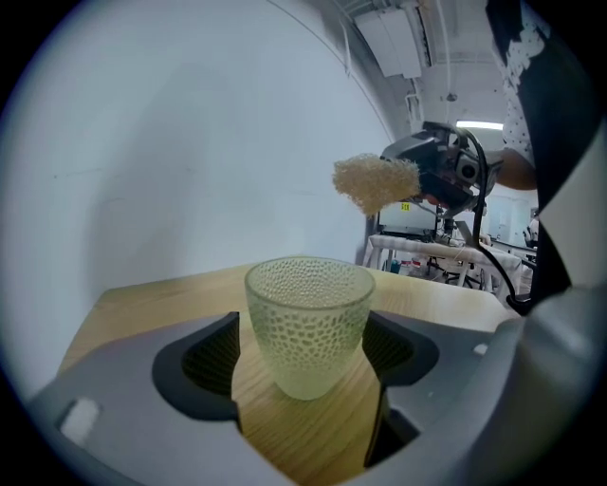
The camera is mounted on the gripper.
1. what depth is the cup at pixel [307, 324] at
7.7 centimeters
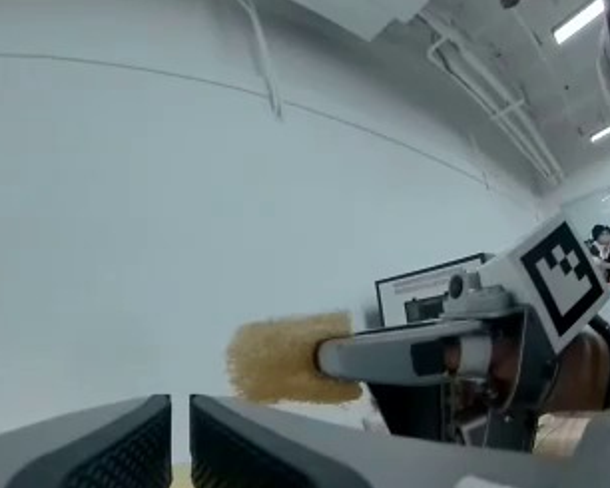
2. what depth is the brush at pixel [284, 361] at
20.1 centimeters
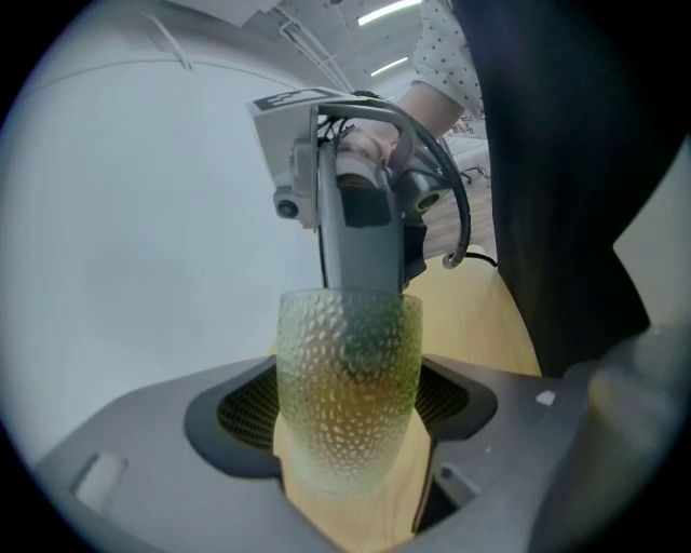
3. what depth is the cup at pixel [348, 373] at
6.5 centimeters
